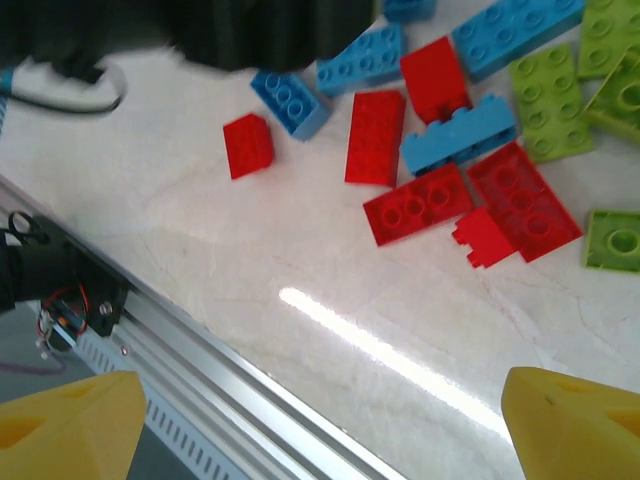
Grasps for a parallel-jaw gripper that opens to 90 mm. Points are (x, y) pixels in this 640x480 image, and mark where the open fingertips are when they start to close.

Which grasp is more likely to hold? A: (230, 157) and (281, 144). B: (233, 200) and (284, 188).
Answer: A

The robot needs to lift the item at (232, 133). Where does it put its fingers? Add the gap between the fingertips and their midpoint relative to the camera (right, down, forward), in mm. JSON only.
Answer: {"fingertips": [[257, 109], [257, 193]], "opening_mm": 71, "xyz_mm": [-49, -76, 329]}

